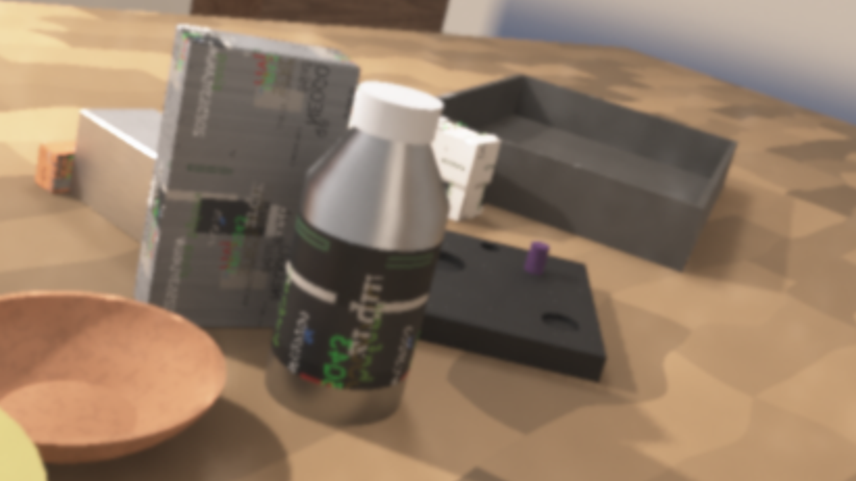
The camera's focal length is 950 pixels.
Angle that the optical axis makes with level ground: 20 deg
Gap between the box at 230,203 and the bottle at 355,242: 20 mm
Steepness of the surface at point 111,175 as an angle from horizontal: 90 deg
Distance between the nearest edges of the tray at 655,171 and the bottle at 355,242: 257 mm
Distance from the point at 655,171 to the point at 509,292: 401 mm
